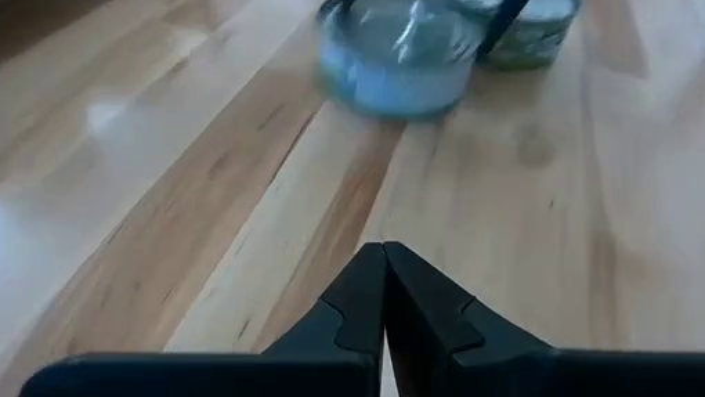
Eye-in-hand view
Question: Work out how far pixel (x=390, y=217) is from the camera's viewpoint.
Answer: 18.2 centimeters.

Question: Report the point-to-point distance between pixel (x=210, y=262) and pixel (x=390, y=217).
Answer: Around 7.1 centimeters.

Question: Guess how far pixel (x=559, y=87) is from the lens.
Answer: Roughly 25.7 centimeters.

Question: Distance of pixel (x=278, y=317) relative to pixel (x=187, y=331)?
Answer: Approximately 2.9 centimeters.

Question: how far is pixel (x=644, y=320) from pixel (x=2, y=35) in real life
Answer: The distance is about 34.3 centimeters.

Question: What depth does the camera see pixel (x=210, y=262) at?
Answer: It's about 16.1 centimeters away.

Question: Which is nearer to us in this shot, pixel (x=278, y=317) or pixel (x=2, y=35)?
Answer: Pixel (x=278, y=317).

